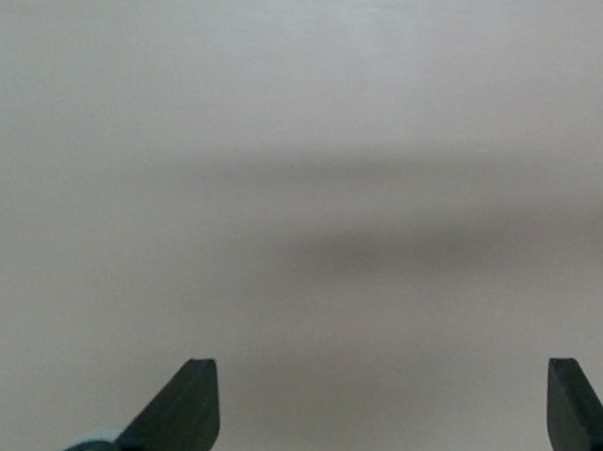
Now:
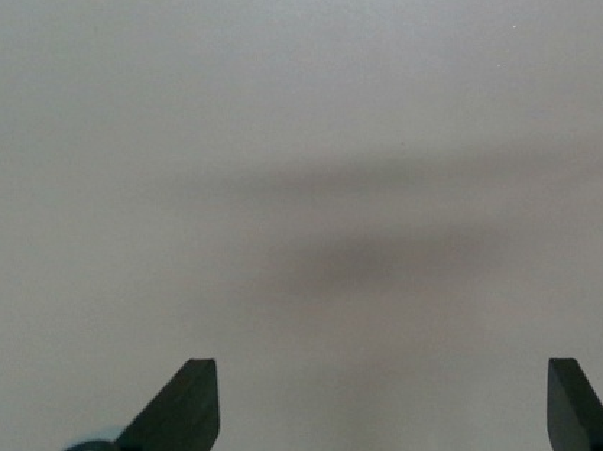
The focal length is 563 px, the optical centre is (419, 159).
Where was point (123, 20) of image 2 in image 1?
[107, 129]
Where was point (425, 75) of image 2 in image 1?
[393, 193]
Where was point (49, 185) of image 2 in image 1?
[21, 278]
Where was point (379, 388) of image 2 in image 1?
out of view
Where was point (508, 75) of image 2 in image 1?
[470, 197]
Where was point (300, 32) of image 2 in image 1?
[276, 148]
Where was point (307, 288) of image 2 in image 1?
[267, 385]
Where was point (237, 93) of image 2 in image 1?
[213, 201]
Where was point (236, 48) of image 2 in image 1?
[214, 160]
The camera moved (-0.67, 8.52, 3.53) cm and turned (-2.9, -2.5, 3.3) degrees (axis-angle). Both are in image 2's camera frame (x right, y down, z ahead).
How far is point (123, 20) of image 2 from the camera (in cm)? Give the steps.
Match in image 1: (107, 129)
Lens distortion: small
With the camera's turn undone = (107, 129) rotated by (2.9, 2.5, -3.3) degrees = (135, 118)
Parallax in y = 118 - 20 = 98 px
Pixels from centre = 118 - 159 = -41 px
Depth = (focal length * move down - pixels from centre * move ahead) / parallax = (563 * 8.52 - (-41) * 3.53) / 98 = (4796.76 - (-144.73)) / 98 = 4941.49 / 98 = 50.4 cm
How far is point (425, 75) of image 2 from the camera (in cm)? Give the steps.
Match in image 1: (393, 193)
Lens distortion: small
With the camera's turn undone = (393, 193) rotated by (2.9, 2.5, -3.3) degrees = (419, 165)
Parallax in y = 165 - 75 = 90 px
Pixels from centre = 165 - 159 = 6 px
Depth = (focal length * move down - pixels from centre * move ahead) / parallax = (563 * 8.52 - 6 * 3.53) / 90 = (4796.76 - 21.18) / 90 = 4775.58 / 90 = 53.1 cm
